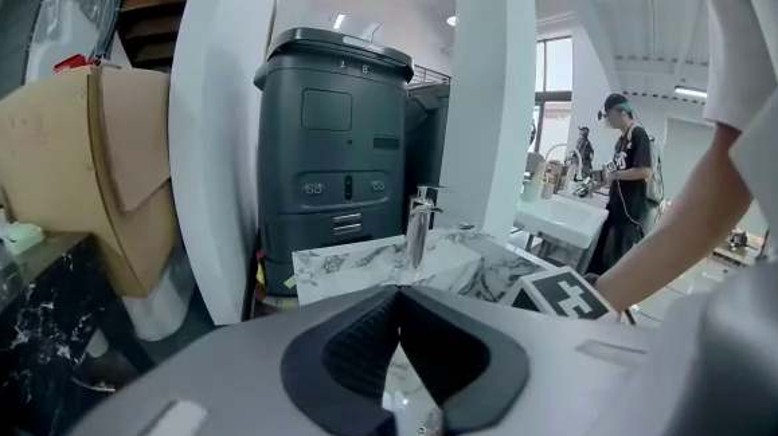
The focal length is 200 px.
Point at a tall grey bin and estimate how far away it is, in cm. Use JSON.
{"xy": [332, 145], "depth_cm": 61.6}
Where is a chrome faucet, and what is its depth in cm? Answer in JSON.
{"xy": [415, 231], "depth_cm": 37.7}
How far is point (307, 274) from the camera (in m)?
0.284
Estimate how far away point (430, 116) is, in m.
1.001
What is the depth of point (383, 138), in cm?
71.8
